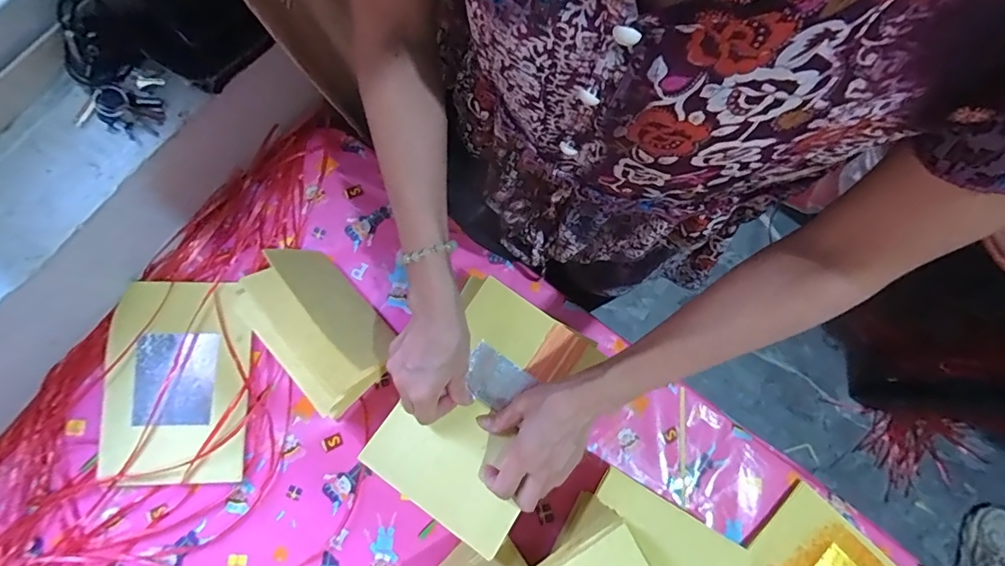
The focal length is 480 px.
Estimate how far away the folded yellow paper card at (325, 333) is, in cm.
55.2
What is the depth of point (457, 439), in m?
0.483
